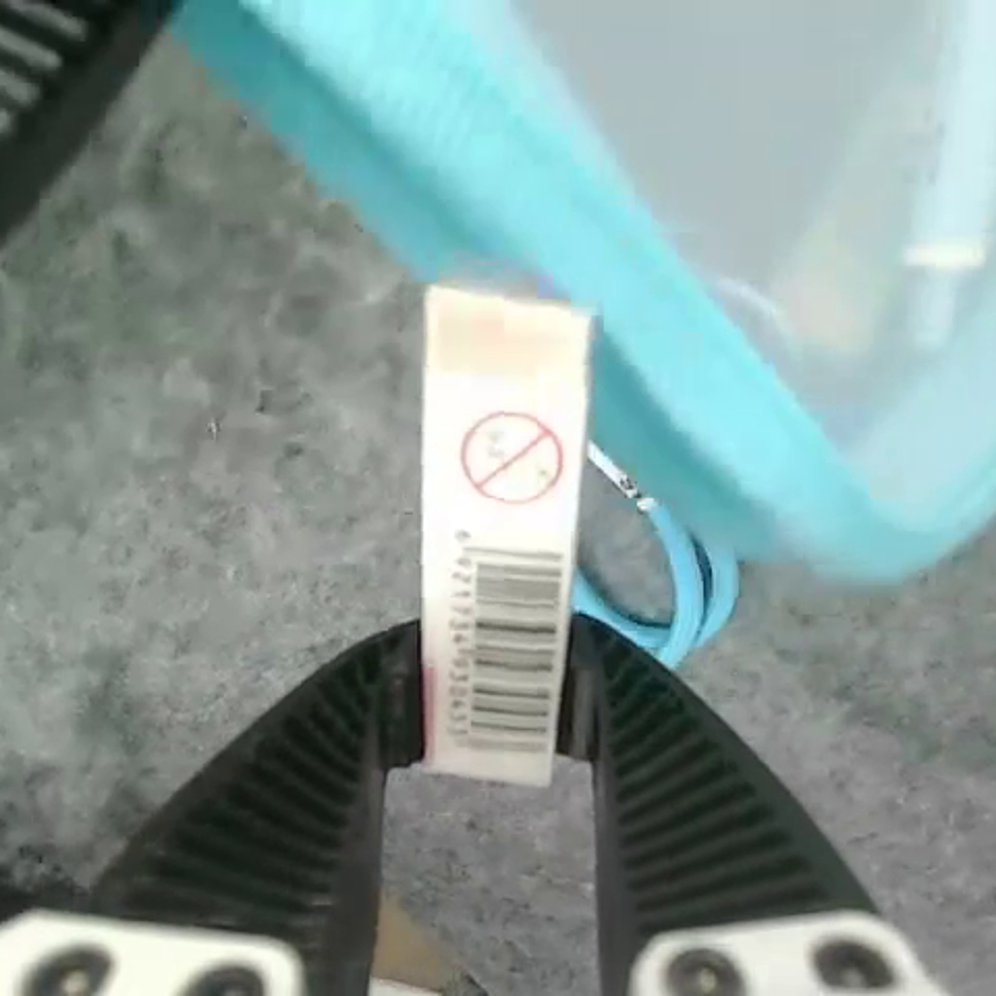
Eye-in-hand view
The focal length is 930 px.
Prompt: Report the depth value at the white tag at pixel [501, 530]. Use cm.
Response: It's 10.5 centimetres away.

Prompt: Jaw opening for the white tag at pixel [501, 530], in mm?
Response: 17 millimetres, roughly.

